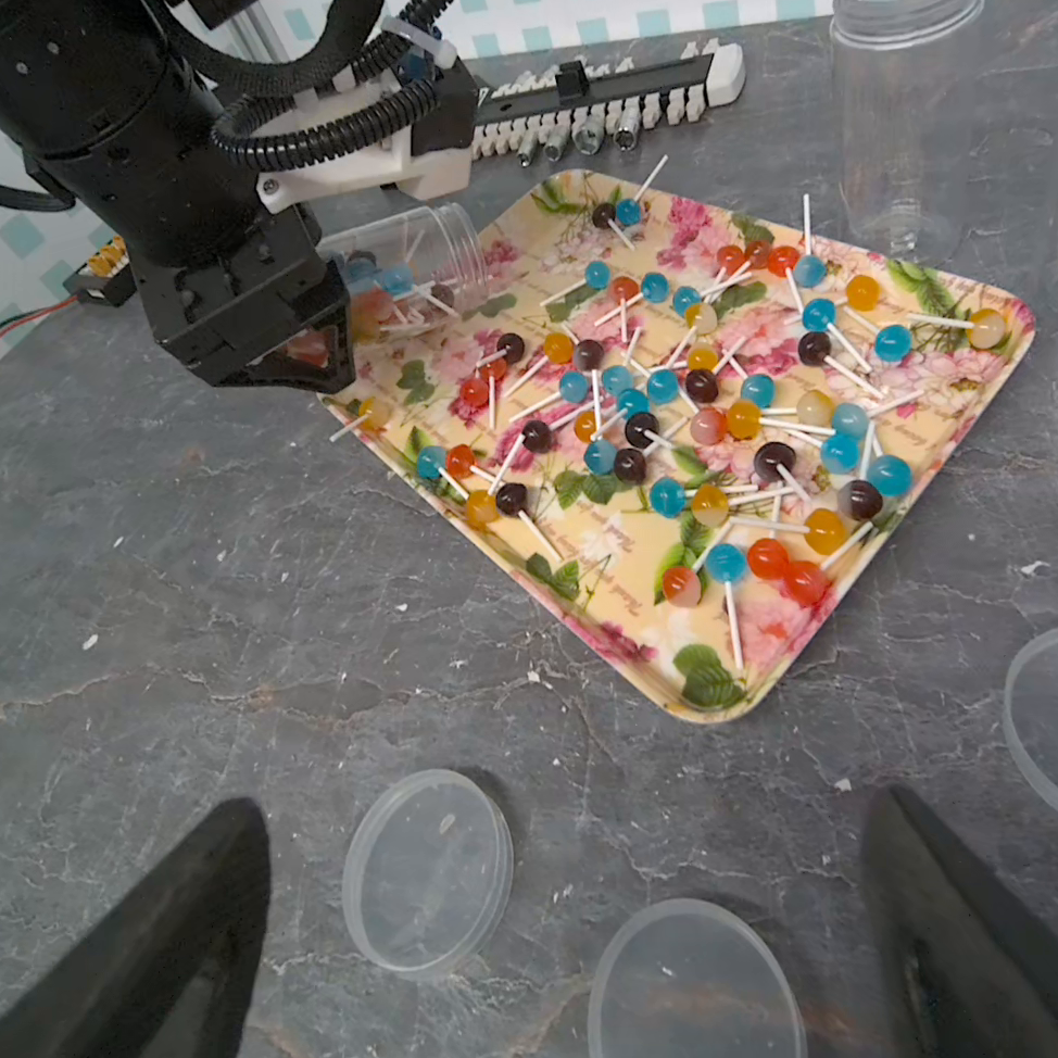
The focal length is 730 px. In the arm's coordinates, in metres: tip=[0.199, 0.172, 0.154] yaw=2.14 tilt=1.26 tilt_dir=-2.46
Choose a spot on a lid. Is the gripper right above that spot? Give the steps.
Lid: at (693, 1009)
Going straight down, the gripper lands at: (730, 1037)
Error right in the image ~ -0.009 m
Error up in the image ~ 0.006 m
Image right, in the arm's axes = (cos(yaw), sin(yaw)) = (cos(2.14), sin(2.14)) = (-0.539, 0.842)
Image up, in the arm's axes = (-sin(yaw), cos(yaw)) = (-0.842, -0.539)
Move = error right * image right + error up * image up = -0.009 * (-0.539, 0.842) + 0.006 * (-0.842, -0.539) = (0.000, -0.011) m
Goal = tip + move = (0.199, 0.172) + (0.000, -0.011) = (0.199, 0.161) m
Distance to move = sqrt(0.000**2 + (-0.011)**2) = 0.011 m
Lined up (within 0.02 m)? 0.011 < 0.02, so yes
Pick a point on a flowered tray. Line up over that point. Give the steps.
Flowered tray: at (664, 642)
Going straight down, the gripper lands at: (730, 1037)
Error right in the image ~ -0.007 m
Error up in the image ~ 0.108 m
Image right, in the arm's axes = (cos(yaw), sin(yaw)) = (cos(2.14), sin(2.14)) = (-0.539, 0.842)
Image up, in the arm's axes = (-sin(yaw), cos(yaw)) = (-0.842, -0.539)
Move = error right * image right + error up * image up = -0.007 * (-0.539, 0.842) + 0.108 * (-0.842, -0.539) = (-0.087, -0.064) m
Goal = tip + move = (0.199, 0.172) + (-0.087, -0.064) = (0.112, 0.108) m
Distance to move = sqrt((-0.087)**2 + (-0.064)**2) = 0.108 m
Lined up already (within 0.02 m)? 0.108 >= 0.02, so no
